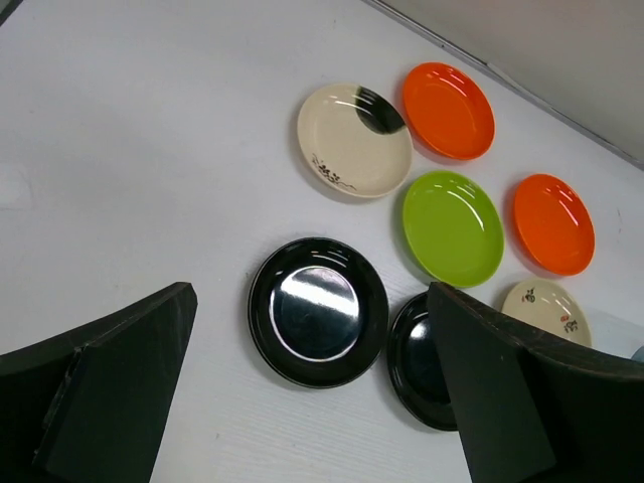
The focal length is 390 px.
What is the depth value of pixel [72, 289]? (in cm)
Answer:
Roughly 33.6 cm from the viewpoint.
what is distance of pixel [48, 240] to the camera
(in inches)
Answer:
Depth: 13.3 in.
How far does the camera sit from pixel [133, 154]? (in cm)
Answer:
Approximately 38.4 cm.
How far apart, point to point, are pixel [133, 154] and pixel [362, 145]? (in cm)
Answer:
I'd say 25.7 cm.
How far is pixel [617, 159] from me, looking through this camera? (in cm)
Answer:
Somewhere near 67.2 cm.
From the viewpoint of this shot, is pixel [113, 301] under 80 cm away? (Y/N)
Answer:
Y.
